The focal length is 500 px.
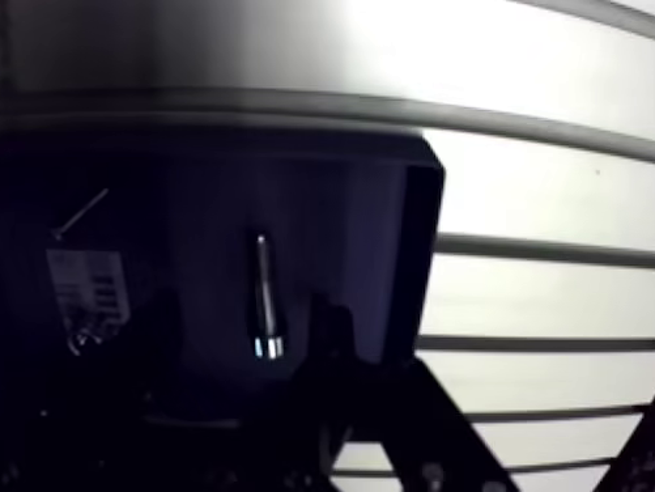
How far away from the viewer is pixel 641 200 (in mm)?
182

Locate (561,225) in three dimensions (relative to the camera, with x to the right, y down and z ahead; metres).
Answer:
(0.095, -0.009, 0.188)

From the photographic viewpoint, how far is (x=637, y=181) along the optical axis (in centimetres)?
17.8

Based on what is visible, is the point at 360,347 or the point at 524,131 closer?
the point at 524,131

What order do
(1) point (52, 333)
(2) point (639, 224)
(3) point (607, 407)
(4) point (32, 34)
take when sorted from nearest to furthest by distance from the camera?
(4) point (32, 34)
(2) point (639, 224)
(1) point (52, 333)
(3) point (607, 407)

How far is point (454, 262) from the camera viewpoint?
197 mm

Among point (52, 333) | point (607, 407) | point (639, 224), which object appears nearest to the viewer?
point (639, 224)

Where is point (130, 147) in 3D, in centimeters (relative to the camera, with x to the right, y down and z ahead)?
(-6.4, -3.2, 15.1)

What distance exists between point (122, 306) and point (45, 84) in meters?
0.10

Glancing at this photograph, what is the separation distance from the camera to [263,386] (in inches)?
8.70

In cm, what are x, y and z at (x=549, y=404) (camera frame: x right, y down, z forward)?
(11.8, 8.4, 23.9)

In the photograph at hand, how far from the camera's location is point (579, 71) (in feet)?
0.52

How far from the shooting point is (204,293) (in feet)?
0.65

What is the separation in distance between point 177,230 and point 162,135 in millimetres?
40

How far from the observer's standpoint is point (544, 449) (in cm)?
25.8

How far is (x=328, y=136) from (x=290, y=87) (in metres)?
0.02

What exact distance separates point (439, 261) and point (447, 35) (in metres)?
0.09

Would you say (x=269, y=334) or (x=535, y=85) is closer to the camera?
(x=535, y=85)

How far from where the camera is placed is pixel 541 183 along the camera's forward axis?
180 millimetres

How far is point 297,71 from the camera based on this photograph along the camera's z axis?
162 millimetres

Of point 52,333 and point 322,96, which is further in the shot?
point 52,333

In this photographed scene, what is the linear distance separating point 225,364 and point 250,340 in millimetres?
21

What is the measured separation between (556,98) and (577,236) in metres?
0.06
